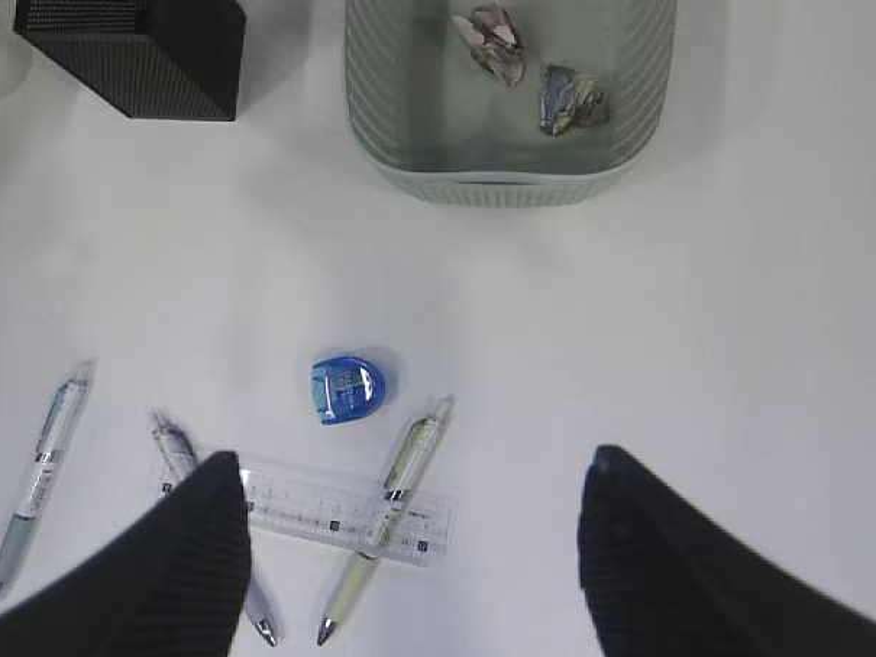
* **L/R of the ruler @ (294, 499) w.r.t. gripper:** left
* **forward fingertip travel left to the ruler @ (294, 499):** 9.1 in
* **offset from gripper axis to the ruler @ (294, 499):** left 2.4 in, then down 7.5 in
